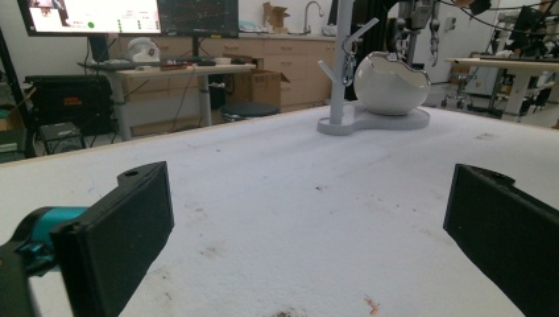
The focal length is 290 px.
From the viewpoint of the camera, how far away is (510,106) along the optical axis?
1854 mm

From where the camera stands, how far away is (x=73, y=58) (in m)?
2.404

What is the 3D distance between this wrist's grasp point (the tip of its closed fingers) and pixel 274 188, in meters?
0.175

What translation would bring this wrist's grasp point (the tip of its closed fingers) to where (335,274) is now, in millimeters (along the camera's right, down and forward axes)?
(26, 66, 69)

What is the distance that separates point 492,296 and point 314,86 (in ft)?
10.817

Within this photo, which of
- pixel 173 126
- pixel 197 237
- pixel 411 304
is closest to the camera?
pixel 411 304

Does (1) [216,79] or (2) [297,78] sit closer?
(1) [216,79]

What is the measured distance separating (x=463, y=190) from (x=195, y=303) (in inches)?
5.67

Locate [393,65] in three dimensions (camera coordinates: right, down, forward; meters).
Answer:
(0.225, -0.184, 0.564)

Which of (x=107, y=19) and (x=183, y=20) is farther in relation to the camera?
(x=183, y=20)

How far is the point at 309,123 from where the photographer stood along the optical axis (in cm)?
51.2

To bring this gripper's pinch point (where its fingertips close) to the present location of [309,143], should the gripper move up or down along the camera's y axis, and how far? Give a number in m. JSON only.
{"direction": "up", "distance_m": 0.030}

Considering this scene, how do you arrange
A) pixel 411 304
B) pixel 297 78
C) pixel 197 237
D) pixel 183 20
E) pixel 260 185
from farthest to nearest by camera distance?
pixel 297 78, pixel 183 20, pixel 260 185, pixel 197 237, pixel 411 304

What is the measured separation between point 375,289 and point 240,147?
26.5 centimetres

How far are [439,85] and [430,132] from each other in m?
4.755

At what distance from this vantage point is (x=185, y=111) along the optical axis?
2036 mm

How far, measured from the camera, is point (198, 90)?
6.681ft

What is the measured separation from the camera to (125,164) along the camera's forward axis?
1.082 ft

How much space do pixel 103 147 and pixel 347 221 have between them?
327 millimetres

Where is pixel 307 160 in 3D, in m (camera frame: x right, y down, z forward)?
(0.035, 0.002, 0.357)

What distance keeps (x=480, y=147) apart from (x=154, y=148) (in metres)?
0.466

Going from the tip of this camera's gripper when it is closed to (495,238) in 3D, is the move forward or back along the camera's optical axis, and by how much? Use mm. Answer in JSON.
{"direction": "back", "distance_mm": 40}

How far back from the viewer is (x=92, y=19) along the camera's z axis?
54.11 inches

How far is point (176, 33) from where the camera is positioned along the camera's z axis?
1.739 metres

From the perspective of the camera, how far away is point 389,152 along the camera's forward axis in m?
0.391

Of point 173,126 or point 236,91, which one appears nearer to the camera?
point 173,126

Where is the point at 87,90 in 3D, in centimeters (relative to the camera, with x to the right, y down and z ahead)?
(-152.2, -53.9, 225.0)
